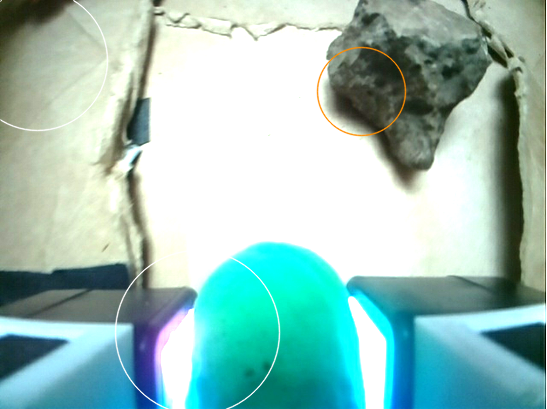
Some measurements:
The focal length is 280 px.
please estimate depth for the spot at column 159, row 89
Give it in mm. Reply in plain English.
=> The distance between the camera and the spot at column 159, row 89 comes out to 84 millimetres.
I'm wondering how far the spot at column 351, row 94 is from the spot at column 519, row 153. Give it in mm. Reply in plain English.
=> The real-world distance between the spot at column 519, row 153 and the spot at column 351, row 94 is approximately 46 millimetres.
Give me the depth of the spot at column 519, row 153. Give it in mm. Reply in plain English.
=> The range from the camera to the spot at column 519, row 153 is 66 millimetres.
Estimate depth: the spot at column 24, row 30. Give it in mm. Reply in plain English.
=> The scene depth at the spot at column 24, row 30 is 94 millimetres.
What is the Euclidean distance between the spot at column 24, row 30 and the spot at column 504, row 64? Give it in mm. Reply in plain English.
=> Measured in 3D, the distance from the spot at column 24, row 30 to the spot at column 504, row 64 is 167 millimetres.
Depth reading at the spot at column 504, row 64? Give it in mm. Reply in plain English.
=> The spot at column 504, row 64 has a depth from the camera of 76 millimetres.
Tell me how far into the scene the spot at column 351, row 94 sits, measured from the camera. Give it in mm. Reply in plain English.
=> The picture puts the spot at column 351, row 94 at a depth of 69 millimetres.
